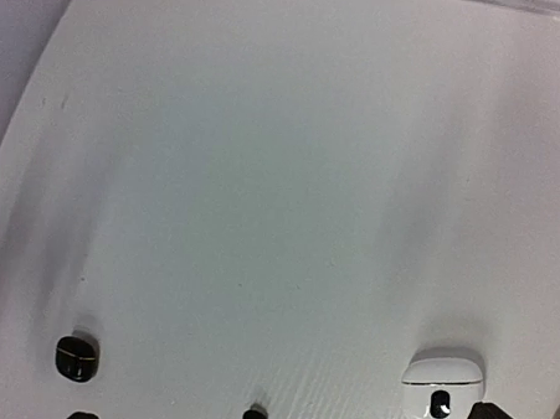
How far off is the surface at [460, 339] from whoever took this picture? Answer in a sentence.
Answer:
I'd estimate 25.8 centimeters.
How far is the surface at [30, 417] from the surface at [553, 14]? Tell me briefly.
Answer:
Best guess: 69.4 centimeters.
Tell me: the surface at [416, 418] or the surface at [553, 14], which is nearer the camera? Tell me briefly.
Answer:
The surface at [416, 418], I think.
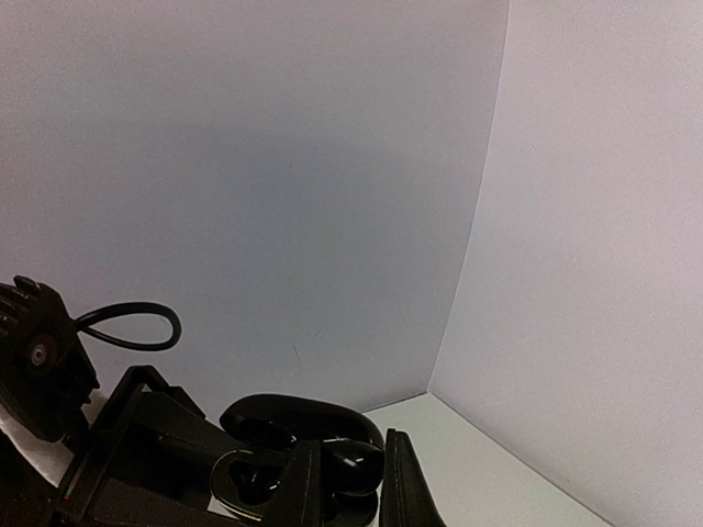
How far off is the surface at [294, 342] from whoever took this picture? Answer in a sentence.
Answer:
I'd estimate 58.2 centimeters.
How far is the surface at [272, 316] from the surface at [289, 471]? Tell me briefly.
Answer:
Best guess: 48.2 centimeters.
Tell me: the surface at [289, 471] or the surface at [272, 316], which is nearer the camera? Tell me briefly.
Answer:
The surface at [289, 471], I think.
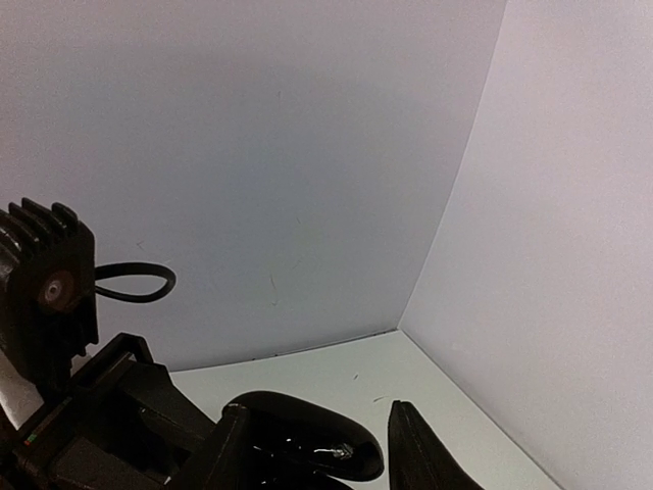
How far off is the surface at [479, 393] from whoever took this picture? Answer in a sentence.
Answer:
I'd estimate 62.0 centimeters.
How far is the surface at [412, 428] from the surface at [359, 196]? Tell me briefly.
Answer:
Best guess: 50.6 centimeters.
Tell me: the surface at [265, 103] or the surface at [412, 428], which is nearer the camera? Tell me briefly.
Answer:
The surface at [412, 428], I think.
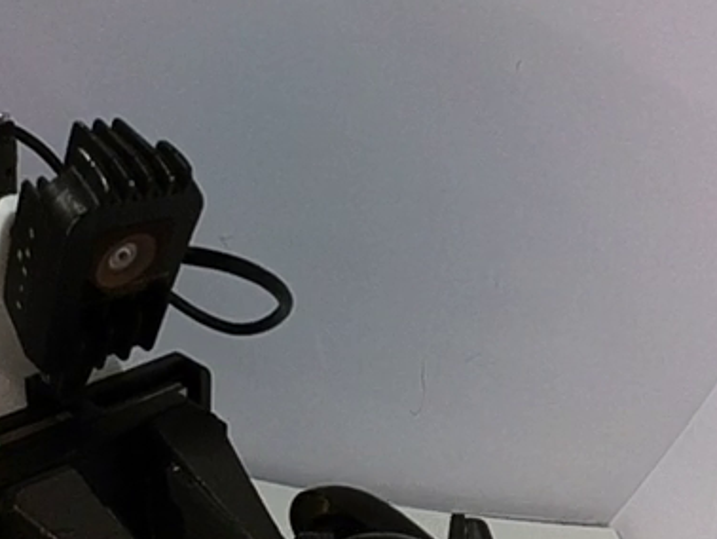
How far off is the surface at [592, 503] from whoever took this picture? Answer in a sentence.
Answer:
I'd estimate 73.8 centimeters.
How far is the surface at [179, 93] from the surface at [404, 501]? Tell me briefly.
Answer:
Best guess: 47.8 centimeters.
Tell me: the surface at [209, 48] or the surface at [463, 188], which is nearer the camera? Tell me briefly.
Answer:
The surface at [209, 48], I think.
